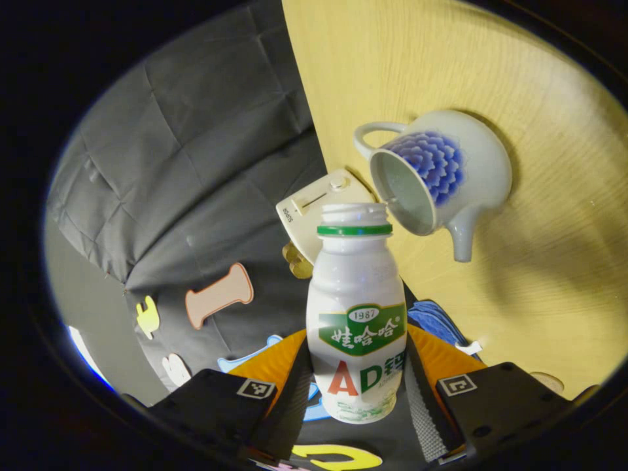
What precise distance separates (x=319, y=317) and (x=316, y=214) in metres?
0.201

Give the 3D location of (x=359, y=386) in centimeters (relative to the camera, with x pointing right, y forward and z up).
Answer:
(1.9, 8.2, -9.2)

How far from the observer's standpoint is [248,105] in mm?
502

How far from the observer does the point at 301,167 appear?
1.810 feet

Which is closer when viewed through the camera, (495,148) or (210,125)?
(495,148)

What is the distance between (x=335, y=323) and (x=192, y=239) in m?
0.612

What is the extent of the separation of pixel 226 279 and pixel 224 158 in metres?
0.388

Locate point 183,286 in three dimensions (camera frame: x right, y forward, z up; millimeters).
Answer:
(-436, 572, -180)

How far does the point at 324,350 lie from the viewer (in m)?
0.092

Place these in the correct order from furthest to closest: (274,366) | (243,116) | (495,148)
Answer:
(243,116) > (274,366) > (495,148)

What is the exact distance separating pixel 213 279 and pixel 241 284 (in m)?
0.094

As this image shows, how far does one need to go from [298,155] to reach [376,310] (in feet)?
1.825

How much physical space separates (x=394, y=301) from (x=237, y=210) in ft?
1.771

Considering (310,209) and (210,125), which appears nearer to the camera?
(310,209)

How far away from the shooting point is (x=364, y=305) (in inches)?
3.34

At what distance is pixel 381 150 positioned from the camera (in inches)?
3.71

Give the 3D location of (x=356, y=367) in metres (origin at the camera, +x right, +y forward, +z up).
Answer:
(0.018, 0.083, -0.075)

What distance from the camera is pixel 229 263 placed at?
0.562 meters

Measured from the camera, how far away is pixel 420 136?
8.3cm

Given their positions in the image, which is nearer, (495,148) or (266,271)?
(495,148)

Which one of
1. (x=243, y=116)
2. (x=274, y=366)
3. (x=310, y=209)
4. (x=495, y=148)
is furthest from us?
(x=243, y=116)

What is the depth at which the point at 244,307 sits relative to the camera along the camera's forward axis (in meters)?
0.559

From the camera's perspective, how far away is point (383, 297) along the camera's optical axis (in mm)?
87
